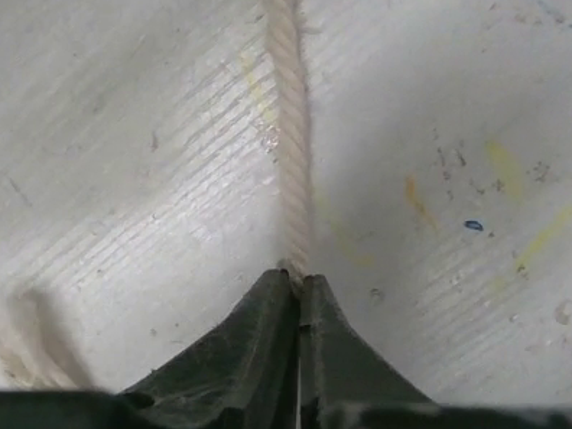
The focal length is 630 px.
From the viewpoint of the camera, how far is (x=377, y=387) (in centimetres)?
8.0

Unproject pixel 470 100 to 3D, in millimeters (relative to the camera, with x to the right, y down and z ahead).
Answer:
(43, -26, 143)

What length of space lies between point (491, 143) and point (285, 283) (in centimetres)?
5.8

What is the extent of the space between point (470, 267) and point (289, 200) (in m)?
0.046

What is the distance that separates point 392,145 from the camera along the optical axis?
0.478ft

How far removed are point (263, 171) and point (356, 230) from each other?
2.6 centimetres

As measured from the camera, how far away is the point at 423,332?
0.498 feet

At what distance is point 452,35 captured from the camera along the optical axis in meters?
0.141

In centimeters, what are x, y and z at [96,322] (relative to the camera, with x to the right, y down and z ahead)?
(-4.7, 2.7, 15.8)

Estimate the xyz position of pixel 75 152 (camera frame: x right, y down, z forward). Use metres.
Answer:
(-0.050, -0.015, 0.152)

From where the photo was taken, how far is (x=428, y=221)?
148 mm

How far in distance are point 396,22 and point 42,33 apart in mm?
82

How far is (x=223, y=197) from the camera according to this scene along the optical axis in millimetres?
151

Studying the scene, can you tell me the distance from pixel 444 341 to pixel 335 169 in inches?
1.97

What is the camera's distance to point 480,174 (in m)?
0.145

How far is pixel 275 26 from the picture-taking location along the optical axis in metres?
0.144

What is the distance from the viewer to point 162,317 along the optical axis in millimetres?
157
